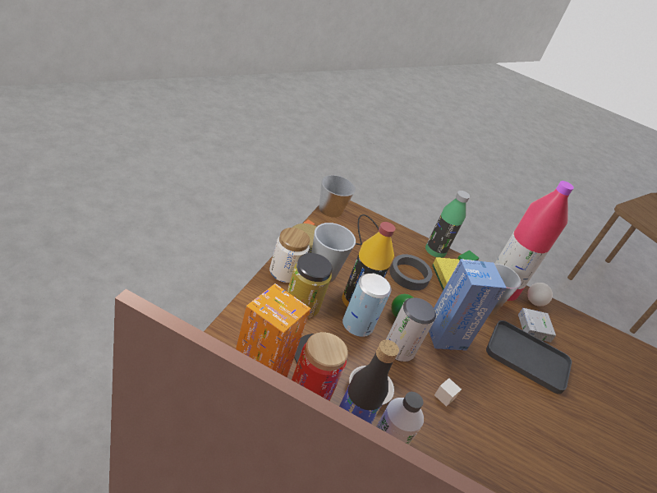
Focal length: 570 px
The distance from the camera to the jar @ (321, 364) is 35 in.
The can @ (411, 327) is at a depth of 42 in.
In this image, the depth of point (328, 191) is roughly 55 in.
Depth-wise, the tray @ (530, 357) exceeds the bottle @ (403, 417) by 13 in.
